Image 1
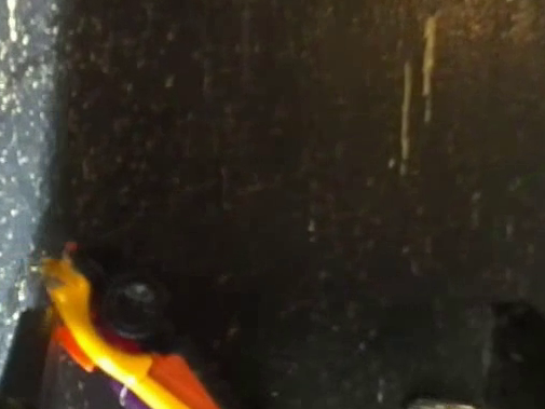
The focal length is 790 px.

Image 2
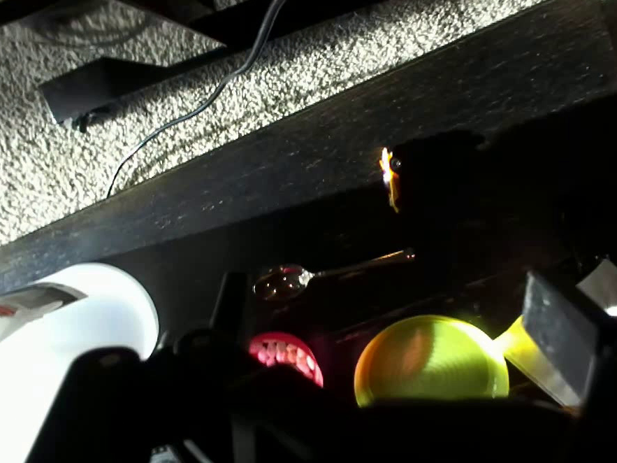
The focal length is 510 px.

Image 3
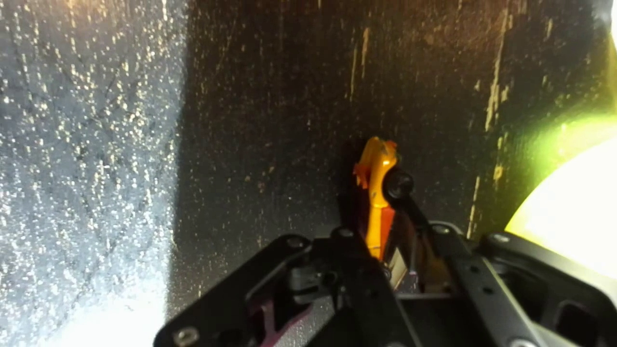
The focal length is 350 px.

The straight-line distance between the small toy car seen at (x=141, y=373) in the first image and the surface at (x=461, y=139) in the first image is 0.09m.
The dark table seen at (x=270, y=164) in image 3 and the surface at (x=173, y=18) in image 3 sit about 0.08m from each other.
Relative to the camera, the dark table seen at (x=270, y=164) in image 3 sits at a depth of 0.18m.
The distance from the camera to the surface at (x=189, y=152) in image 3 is 0.17m.
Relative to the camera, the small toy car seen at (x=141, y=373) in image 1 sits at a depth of 0.17m.
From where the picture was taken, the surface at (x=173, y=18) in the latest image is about 0.16m away.
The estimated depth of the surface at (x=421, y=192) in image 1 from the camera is 0.19m.
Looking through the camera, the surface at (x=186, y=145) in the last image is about 0.17m away.
